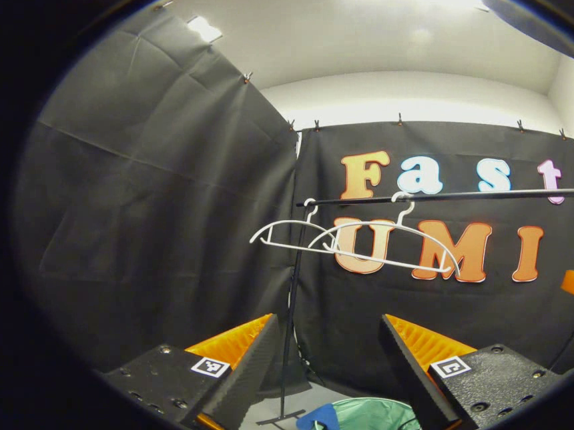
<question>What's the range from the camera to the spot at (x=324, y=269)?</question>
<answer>Around 105.6cm</answer>
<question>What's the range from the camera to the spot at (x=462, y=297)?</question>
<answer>Around 63.1cm</answer>
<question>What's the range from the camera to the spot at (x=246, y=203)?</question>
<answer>Around 95.6cm</answer>
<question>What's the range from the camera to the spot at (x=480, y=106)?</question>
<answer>Around 99.7cm</answer>
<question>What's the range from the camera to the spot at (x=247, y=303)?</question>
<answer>Around 92.5cm</answer>
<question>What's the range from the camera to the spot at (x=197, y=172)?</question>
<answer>Around 70.2cm</answer>
